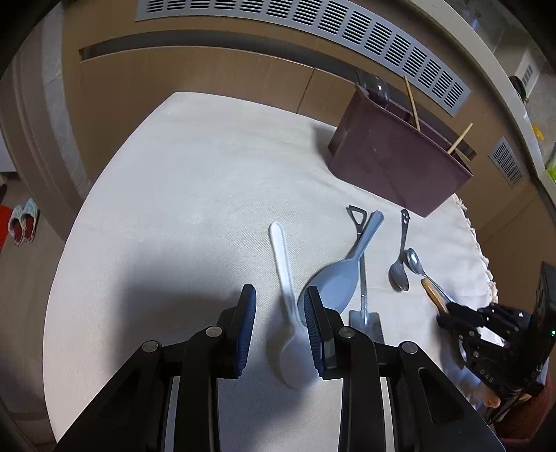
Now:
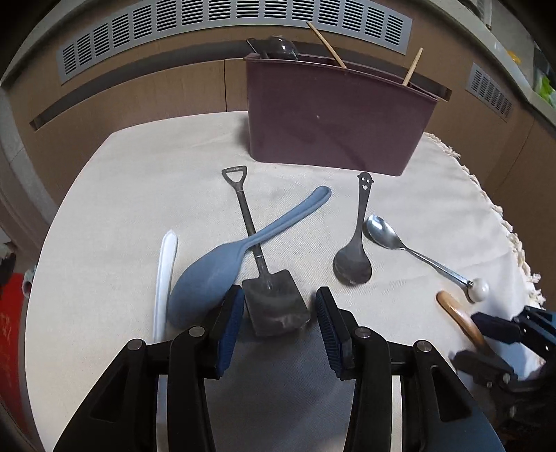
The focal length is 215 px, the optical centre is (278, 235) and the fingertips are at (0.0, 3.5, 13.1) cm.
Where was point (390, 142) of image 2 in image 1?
[430, 193]
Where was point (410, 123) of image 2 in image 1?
[448, 185]
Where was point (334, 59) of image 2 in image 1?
[412, 115]
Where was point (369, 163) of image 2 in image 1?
[408, 203]
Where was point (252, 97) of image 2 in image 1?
[350, 128]
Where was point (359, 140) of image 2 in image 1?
[406, 184]
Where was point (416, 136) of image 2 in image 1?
[447, 195]
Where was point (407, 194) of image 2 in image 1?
[429, 234]
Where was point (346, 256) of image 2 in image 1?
[396, 269]
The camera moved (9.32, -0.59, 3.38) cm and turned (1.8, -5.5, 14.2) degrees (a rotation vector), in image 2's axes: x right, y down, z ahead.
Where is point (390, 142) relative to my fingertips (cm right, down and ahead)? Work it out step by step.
Match in image 1: (430, 193)
Lens distortion: too large to triangulate
Estimated depth ~ 17.8 cm
Right of the camera ~ 11.2 cm
Down from the camera ~ -9.3 cm
Offset = (right, down, depth) - fingertips = (11.2, -9.3, 17.8) - (0.0, 3.5, 13.1) = (11.2, -12.8, 4.7) cm
Between the fingers? no
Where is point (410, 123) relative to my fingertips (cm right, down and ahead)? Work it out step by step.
Match in image 1: (448, 185)
Lens distortion: too large to triangulate
Estimated depth ~ 15.7 cm
Right of the camera ~ 12.8 cm
Down from the camera ~ -10.8 cm
Offset = (right, down, depth) - fingertips = (12.8, -10.8, 15.7) - (0.0, 3.5, 13.1) = (12.8, -14.3, 2.6) cm
Between the fingers? no
